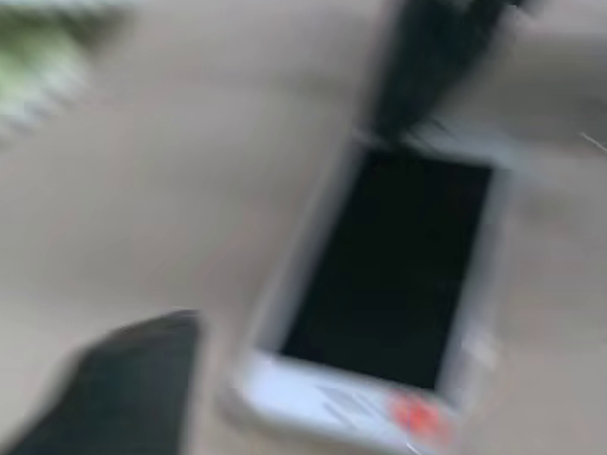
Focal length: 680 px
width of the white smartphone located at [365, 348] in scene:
6.3 centimetres
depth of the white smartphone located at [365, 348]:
18.5 centimetres
